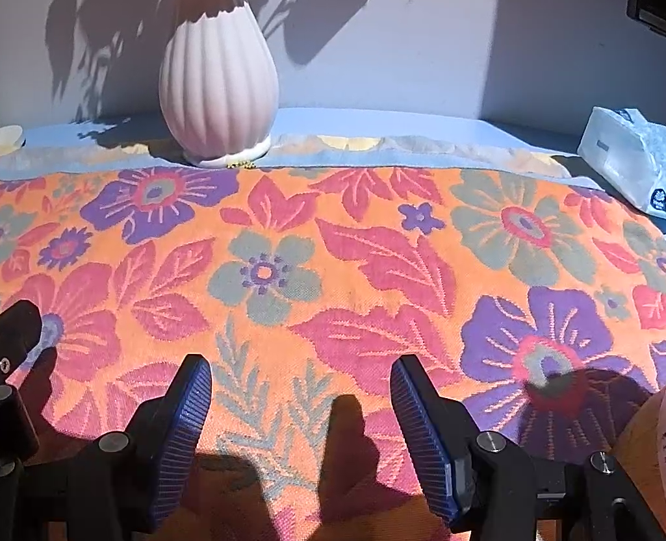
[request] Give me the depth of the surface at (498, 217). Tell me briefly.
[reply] 24.2 cm, roughly.
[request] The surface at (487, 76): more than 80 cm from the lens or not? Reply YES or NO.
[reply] NO
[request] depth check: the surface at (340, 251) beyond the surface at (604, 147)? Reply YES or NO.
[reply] NO
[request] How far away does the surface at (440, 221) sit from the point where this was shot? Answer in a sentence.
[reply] That's 23.9 cm.
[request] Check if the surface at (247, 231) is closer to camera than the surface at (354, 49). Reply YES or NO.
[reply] YES
